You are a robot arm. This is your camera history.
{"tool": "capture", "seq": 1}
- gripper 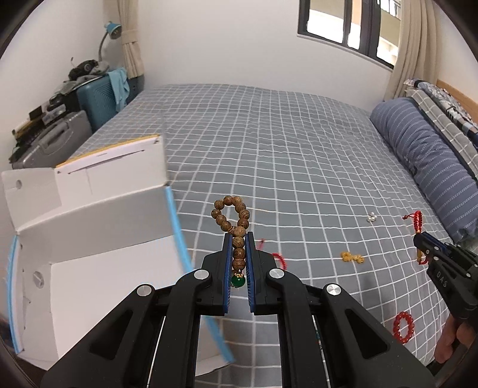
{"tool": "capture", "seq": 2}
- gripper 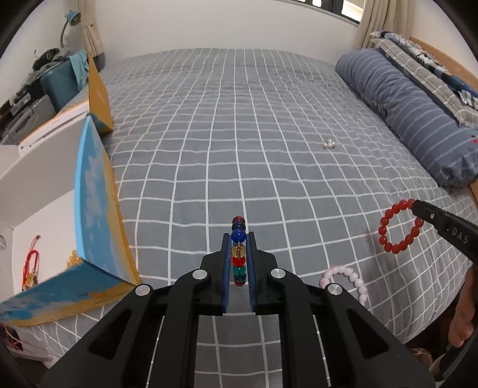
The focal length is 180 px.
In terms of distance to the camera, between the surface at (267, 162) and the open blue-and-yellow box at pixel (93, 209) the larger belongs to the surface at (267, 162).
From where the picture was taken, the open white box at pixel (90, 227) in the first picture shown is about 9 inches away.
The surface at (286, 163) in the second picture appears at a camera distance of 12 inches.
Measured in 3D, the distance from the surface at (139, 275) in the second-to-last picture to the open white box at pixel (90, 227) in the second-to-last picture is 5 inches.
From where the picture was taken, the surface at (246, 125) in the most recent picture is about 15 inches away.
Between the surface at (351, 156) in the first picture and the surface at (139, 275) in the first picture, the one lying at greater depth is the surface at (351, 156) in the first picture.
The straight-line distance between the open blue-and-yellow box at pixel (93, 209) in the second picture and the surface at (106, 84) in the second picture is 37 inches.
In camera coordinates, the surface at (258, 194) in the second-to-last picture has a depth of 16 inches.
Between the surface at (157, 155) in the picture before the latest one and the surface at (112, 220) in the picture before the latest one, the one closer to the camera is the surface at (112, 220) in the picture before the latest one.
